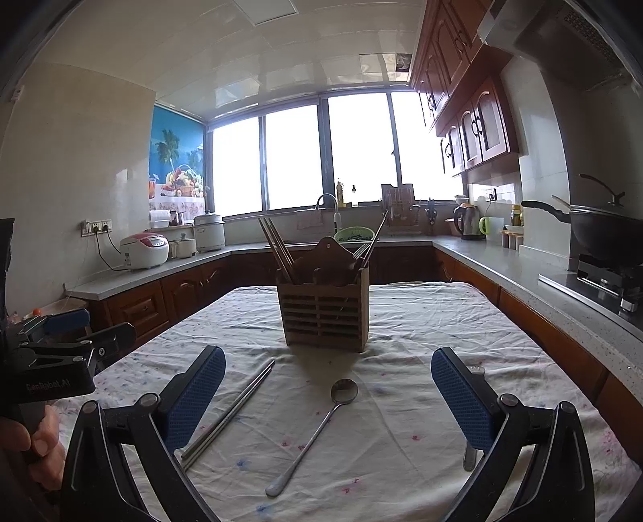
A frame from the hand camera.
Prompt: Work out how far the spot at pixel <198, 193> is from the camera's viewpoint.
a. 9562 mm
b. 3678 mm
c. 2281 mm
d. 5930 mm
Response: c

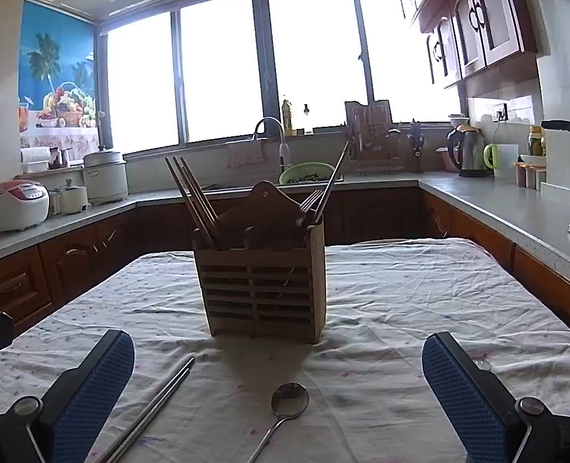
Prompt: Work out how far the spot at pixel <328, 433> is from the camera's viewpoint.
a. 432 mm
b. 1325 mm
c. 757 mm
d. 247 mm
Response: d

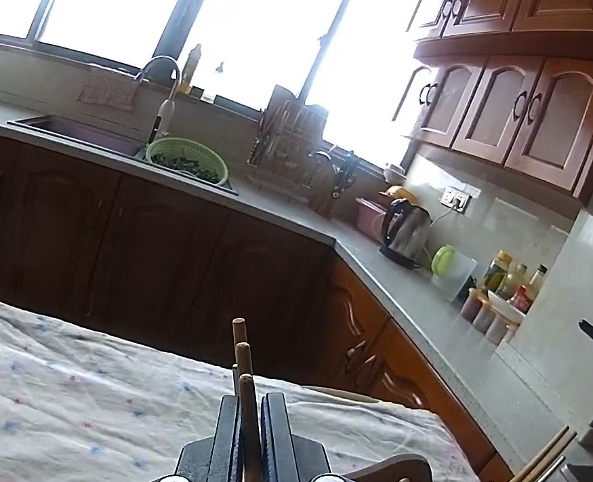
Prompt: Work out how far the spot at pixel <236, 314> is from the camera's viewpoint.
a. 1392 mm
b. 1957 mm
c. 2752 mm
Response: a

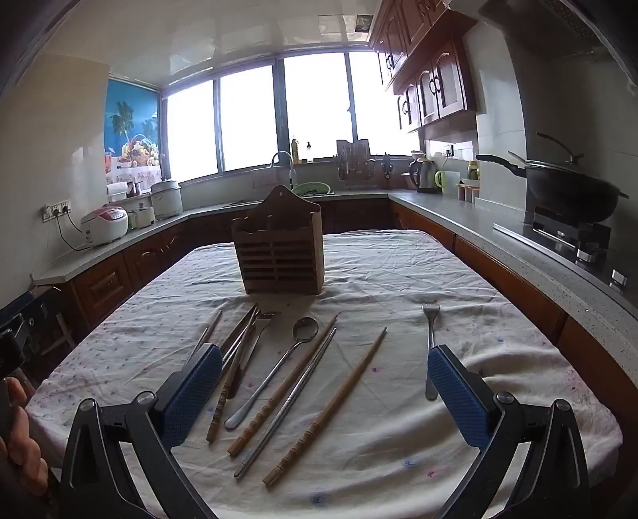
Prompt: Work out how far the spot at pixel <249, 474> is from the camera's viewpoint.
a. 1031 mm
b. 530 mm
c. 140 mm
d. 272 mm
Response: c

